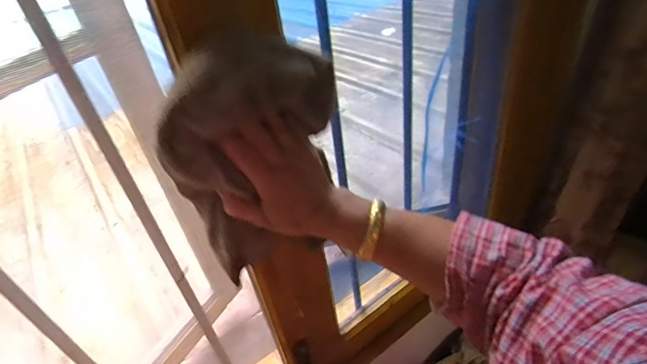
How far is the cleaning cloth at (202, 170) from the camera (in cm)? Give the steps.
Opposite edges: (330, 61), (230, 278)
True size ≈ 21.6 cm
Size in the image = √((330 - 230)² + (278 - 61)²) = 239 px
Focal length ≈ 420 px
Distance from the camera = focal length × true size / size in the image = 420 × 21.6 / 239 = 38.0 cm
